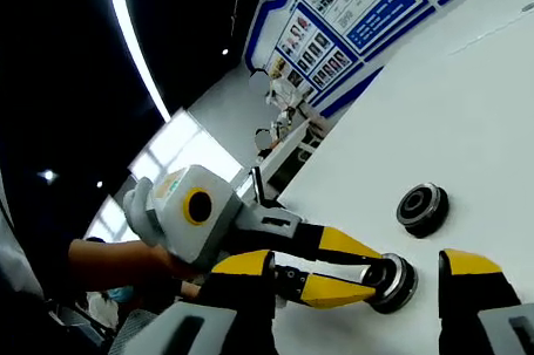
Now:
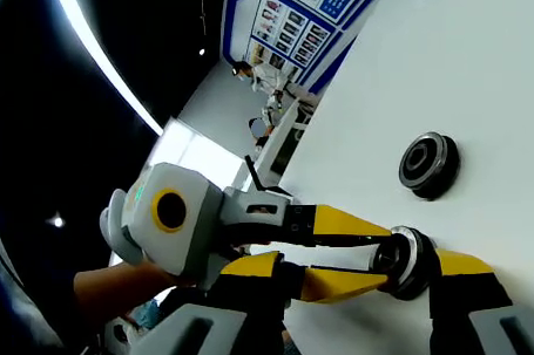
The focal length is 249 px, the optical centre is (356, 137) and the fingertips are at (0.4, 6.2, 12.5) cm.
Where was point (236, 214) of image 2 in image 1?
[251, 222]
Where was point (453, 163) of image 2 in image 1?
[443, 211]
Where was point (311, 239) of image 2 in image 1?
[314, 254]
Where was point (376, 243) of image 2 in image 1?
[367, 264]
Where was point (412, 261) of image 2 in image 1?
[396, 281]
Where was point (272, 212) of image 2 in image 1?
[285, 226]
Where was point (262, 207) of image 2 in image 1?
[276, 221]
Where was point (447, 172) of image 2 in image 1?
[437, 218]
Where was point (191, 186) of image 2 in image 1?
[220, 191]
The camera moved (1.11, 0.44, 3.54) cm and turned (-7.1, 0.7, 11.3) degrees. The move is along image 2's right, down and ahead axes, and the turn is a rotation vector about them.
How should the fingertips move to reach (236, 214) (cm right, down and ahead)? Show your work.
In image 1: (251, 222)
Lens distortion: too large to triangulate
Depth ≈ 15.4 cm
Right of the camera ≈ -8.4 cm
Down from the camera ≈ 5.4 cm
Offset = (right, down, depth) - fingertips = (-8.4, 5.4, 15.4) - (0.4, 6.2, 12.5) = (-8.8, -0.8, 2.9) cm
Between the fingers? no
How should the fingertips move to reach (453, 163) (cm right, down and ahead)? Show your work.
In image 1: (443, 211)
Lens distortion: small
With the camera's turn undone = (443, 211) rotated by (7.1, -0.7, -11.3) degrees = (447, 161)
Disparity in x = 447 - 453 = -6 px, too small to triangulate
Depth ≈ 14.5 cm
Right of the camera ≈ 6.0 cm
Down from the camera ≈ 1.6 cm
Offset = (right, down, depth) - fingertips = (6.0, 1.6, 14.5) - (0.4, 6.2, 12.5) = (5.6, -4.6, 2.0) cm
Between the fingers? no
